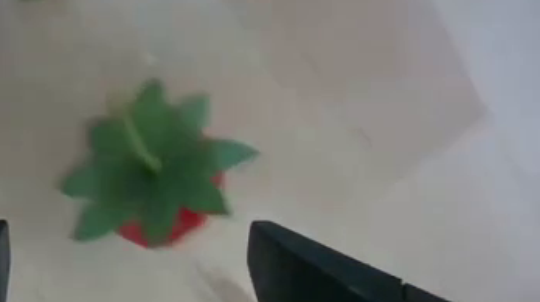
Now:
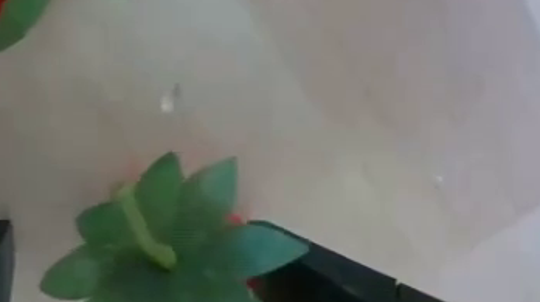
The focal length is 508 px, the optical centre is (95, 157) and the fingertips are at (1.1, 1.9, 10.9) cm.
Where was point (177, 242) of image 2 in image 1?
[162, 154]
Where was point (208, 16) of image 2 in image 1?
out of view
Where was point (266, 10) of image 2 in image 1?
out of view
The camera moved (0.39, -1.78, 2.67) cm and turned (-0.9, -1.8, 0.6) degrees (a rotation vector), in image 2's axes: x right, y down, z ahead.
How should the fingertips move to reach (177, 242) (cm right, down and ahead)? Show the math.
Same point in image 1: (162, 154)
Lens distortion: small
Without the rotation = (162, 154) rotated by (0.9, 1.8, -0.6) degrees = (178, 145)
Disparity in y = 145 - 242 = -97 px
Pixels from centre = 145 - 157 = -12 px
Depth = (focal length × move down - pixels from centre × move ahead) / disparity = (508 × (-1.78) - (-12) × 2.67) / (-97) = (-904.24 - (-32.04)) / (-97) = -872.2 / (-97) = 9.0 cm
Right of the camera = (x - centre x) × depth / focal length = (177 - 95) × 9.0 / 508 = 1.5 cm
Down from the camera = (y - centre y) × depth / focal length = (242 - 157) × 9.0 / 508 = 1.5 cm
From the fingertips = (right, down, depth) - fingertips = (1.5, 1.5, 9.0) - (1.1, 1.9, 10.9) = (0.4, -0.4, -1.9) cm
Between the fingers? maybe
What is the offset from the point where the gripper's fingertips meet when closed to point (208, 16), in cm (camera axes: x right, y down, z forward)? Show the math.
Same point in image 1: out of view, so can't triangulate
Depth by eye ≈ 9.8 cm
Right of the camera = (x - centre x) × depth / focal length = (208 - 95) × 9.8 / 508 = 2.2 cm
Down from the camera = (y - centre y) × depth / focal length = (16 - 157) × 9.8 / 508 = -2.7 cm
From the fingertips = (right, down, depth) - fingertips = (2.2, -2.7, 9.8) - (1.1, 1.9, 10.9) = (1.1, -4.6, -1.1) cm
Between the fingers? no
